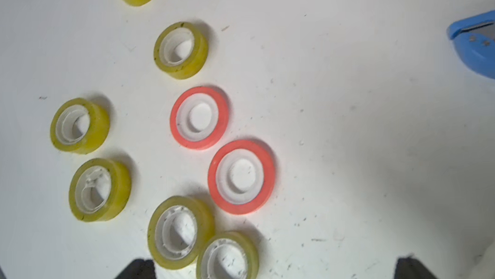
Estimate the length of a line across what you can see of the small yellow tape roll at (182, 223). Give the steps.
Real size ≈ 4.6 cm
Edges: (153, 214), (201, 248)
Size in pixels = √((201 - 153)² + (248 - 214)²) = 59 px
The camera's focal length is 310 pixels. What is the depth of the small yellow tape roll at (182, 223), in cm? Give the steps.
Depth = focal length × real size / size in pixels = 310 × 4.6 / 59 = 24.2 cm
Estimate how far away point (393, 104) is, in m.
0.24
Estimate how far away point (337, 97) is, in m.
0.25
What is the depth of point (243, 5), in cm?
29.8
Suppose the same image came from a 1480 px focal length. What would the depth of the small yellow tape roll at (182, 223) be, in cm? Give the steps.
Depth = focal length × real size / size in pixels = 1480 × 4.6 / 59 = 115.4 cm
